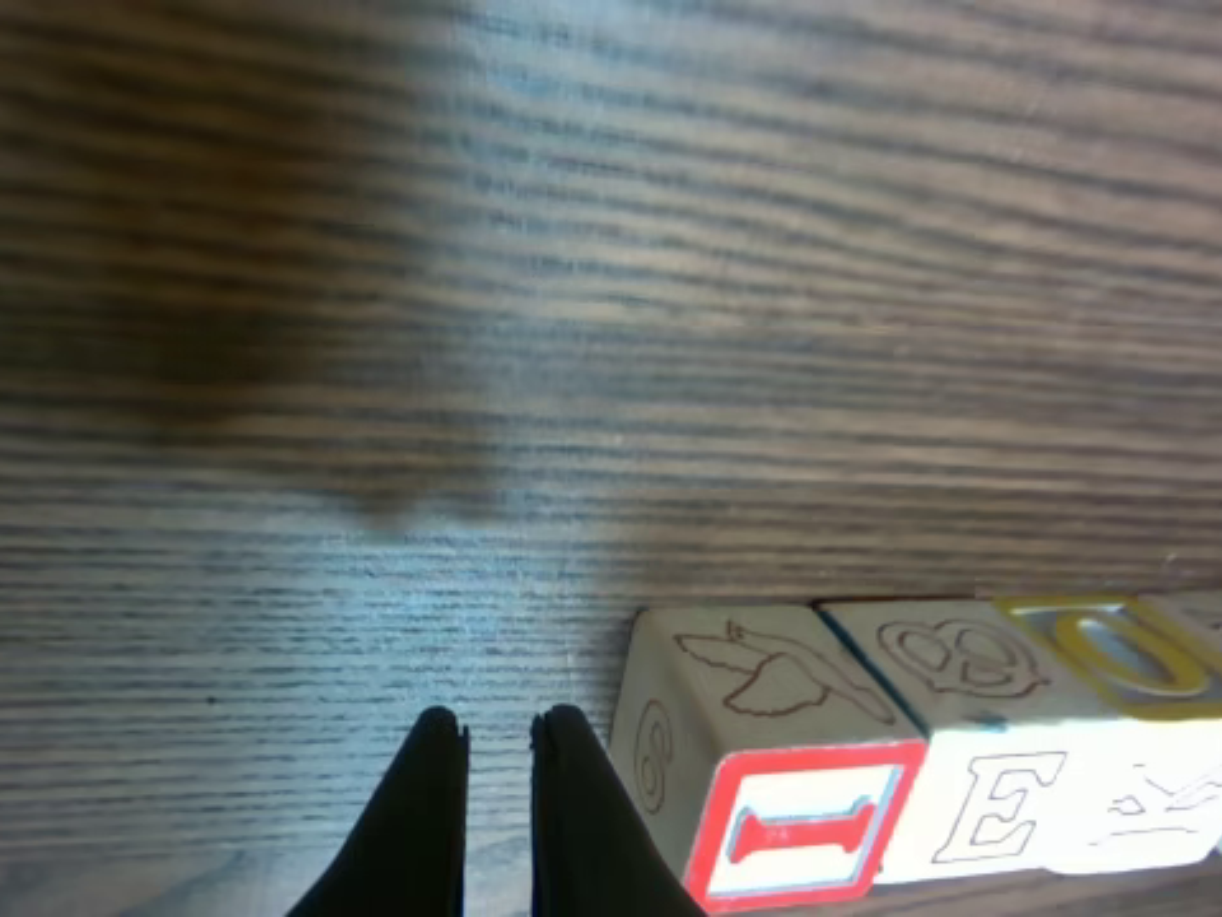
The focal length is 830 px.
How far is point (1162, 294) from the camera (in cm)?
11.7
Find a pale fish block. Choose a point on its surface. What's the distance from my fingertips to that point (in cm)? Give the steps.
Where the fingertips would meet: pixel (481, 753), depth ≈ 9.5 cm
Pale fish block: pixel (1207, 714), depth ≈ 11.4 cm
Forward = object depth − fingertip depth = 11.4 − 9.5 = 1.9 cm
Right of the fingertips ≈ 10.1 cm
Down from the fingertips ≈ 0.2 cm
Straight-line distance = √(forward² + right² + down²) = √(1.9² + 10.1² + 0.2²) = 10.3 cm
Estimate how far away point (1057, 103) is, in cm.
10.2
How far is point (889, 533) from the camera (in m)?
0.128
